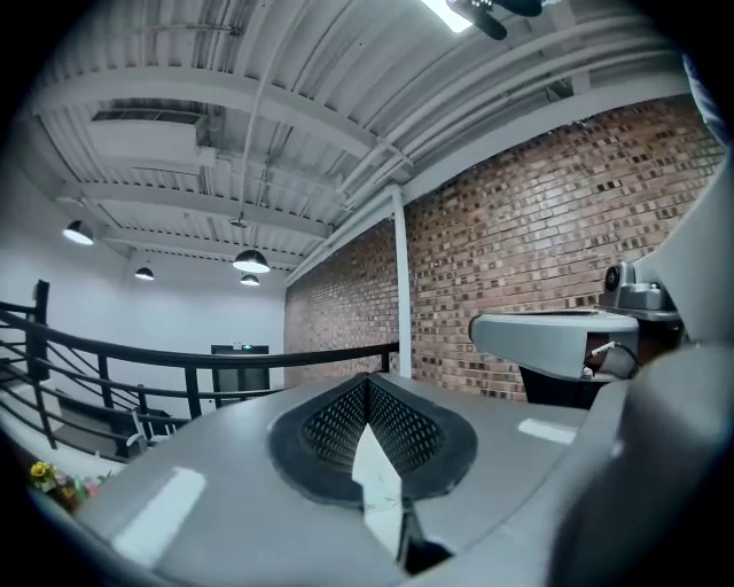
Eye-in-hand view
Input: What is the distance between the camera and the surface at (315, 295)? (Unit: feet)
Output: Approximately 11.9 feet
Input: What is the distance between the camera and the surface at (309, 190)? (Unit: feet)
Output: Approximately 7.5 feet
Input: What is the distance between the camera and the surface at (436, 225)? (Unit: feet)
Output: Approximately 4.7 feet
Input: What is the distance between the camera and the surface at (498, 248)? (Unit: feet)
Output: Approximately 3.3 feet
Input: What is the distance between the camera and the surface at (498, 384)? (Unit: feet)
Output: Approximately 2.9 feet
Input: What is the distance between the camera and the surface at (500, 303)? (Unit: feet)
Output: Approximately 3.1 feet
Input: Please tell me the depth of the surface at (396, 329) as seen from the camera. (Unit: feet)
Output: Approximately 5.5 feet
